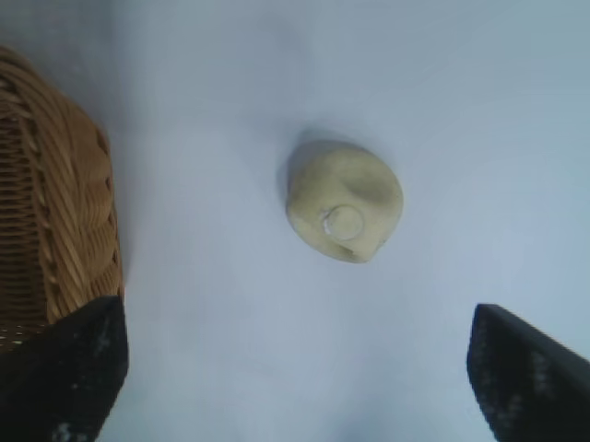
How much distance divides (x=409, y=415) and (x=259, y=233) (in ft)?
0.48

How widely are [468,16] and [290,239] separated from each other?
0.15 meters

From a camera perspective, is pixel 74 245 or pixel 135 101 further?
pixel 135 101

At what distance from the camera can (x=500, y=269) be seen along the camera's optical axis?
27.1cm

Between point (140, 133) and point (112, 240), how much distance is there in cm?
6.3

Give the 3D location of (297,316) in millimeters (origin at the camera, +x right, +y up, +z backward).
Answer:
(0, -64, -285)

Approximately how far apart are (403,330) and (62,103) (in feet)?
0.70

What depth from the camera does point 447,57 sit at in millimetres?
251

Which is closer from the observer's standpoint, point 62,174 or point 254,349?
point 62,174

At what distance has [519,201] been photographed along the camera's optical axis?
0.26 metres

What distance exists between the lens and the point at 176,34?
257mm

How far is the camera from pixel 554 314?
0.27m

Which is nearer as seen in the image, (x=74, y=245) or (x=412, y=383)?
(x=74, y=245)

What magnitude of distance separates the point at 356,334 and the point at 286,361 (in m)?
0.05

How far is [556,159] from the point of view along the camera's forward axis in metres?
0.26

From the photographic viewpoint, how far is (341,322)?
0.28 m

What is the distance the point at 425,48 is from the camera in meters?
0.25

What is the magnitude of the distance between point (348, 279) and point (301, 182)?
0.07m

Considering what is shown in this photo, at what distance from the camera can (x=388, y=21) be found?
9.83 inches

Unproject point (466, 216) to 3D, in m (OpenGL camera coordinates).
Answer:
(0.094, -0.003, -0.266)

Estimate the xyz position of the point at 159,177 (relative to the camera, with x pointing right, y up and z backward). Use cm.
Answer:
(-8.0, 1.9, -27.3)
